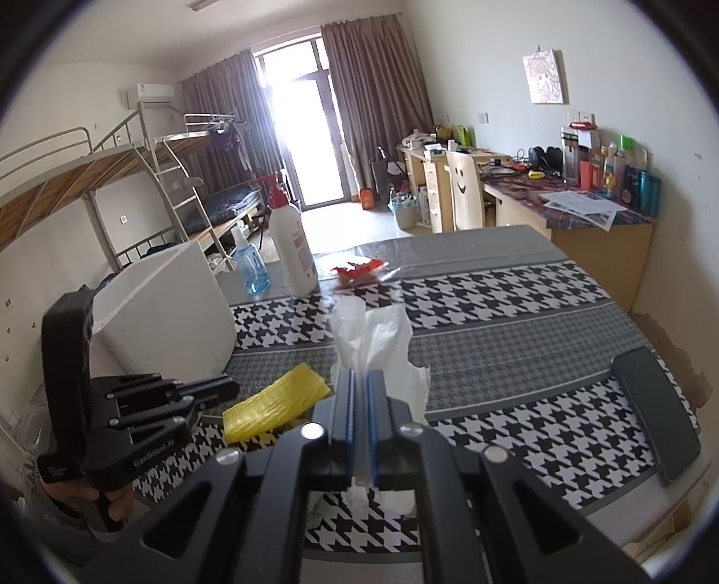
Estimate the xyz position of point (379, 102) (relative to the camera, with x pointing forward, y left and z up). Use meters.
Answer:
(2.906, -0.246, 2.681)

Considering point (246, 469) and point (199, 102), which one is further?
point (199, 102)

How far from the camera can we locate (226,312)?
346 mm

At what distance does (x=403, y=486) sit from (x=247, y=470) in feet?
0.15

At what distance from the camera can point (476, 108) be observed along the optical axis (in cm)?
170.7

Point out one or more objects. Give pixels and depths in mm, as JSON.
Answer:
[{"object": "white pump bottle", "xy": [291, 245], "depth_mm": 394}]

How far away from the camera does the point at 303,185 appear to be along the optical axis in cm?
372.7

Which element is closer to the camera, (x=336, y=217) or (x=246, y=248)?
(x=246, y=248)

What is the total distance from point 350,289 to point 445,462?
382mm

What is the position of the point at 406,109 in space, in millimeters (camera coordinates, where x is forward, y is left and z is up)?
(2953, -606, 2609)

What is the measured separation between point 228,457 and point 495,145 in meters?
2.28

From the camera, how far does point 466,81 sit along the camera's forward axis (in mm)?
1652

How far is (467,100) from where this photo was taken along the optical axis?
1.80 meters

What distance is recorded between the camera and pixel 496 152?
1.66 m

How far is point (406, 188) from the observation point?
284.2cm

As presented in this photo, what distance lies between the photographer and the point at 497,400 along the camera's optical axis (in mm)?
225

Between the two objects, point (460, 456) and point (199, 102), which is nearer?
point (460, 456)

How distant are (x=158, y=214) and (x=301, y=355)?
3.42m
